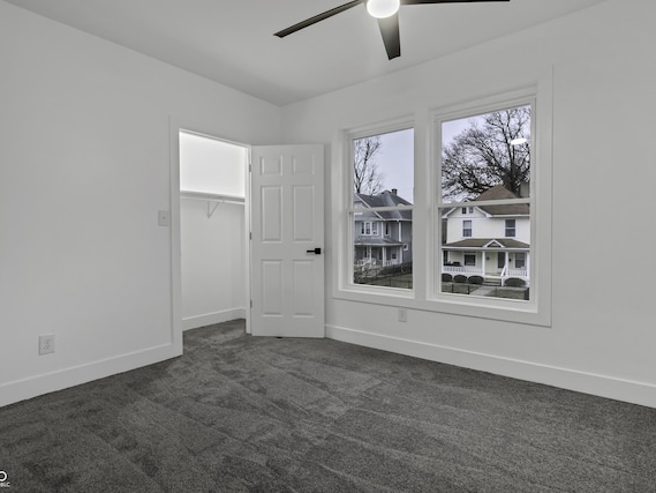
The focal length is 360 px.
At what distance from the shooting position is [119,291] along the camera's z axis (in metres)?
3.16

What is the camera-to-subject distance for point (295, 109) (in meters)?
4.41

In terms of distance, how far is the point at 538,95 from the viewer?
8.94 ft

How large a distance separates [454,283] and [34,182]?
11.3 ft

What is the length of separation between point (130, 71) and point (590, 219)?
12.7 feet

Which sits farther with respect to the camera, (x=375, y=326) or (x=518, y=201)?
(x=375, y=326)

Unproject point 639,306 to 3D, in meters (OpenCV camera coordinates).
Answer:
(2.08, 0.40, 2.34)

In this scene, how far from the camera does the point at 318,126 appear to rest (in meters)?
4.18

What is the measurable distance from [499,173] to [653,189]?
1038 millimetres

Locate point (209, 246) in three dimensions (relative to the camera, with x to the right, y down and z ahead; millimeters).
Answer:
(-1500, -1, 4696)

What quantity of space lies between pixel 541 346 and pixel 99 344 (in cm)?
350

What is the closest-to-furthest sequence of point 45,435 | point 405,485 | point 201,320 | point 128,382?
1. point 405,485
2. point 45,435
3. point 128,382
4. point 201,320

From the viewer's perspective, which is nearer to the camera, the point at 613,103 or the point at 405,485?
the point at 405,485

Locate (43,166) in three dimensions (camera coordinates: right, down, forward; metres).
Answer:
(-2.07, -0.58, 2.74)

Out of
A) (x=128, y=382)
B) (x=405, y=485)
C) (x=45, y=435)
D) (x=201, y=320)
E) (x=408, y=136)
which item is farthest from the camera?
(x=201, y=320)

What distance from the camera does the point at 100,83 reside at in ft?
9.94

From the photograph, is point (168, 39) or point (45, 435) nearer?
point (45, 435)

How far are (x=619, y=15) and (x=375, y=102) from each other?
1986 mm

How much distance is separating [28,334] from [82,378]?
51 centimetres

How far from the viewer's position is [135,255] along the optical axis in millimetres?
3255

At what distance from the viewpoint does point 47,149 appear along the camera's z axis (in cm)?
277

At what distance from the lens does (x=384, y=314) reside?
3.63 m

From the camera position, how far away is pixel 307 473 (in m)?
1.73
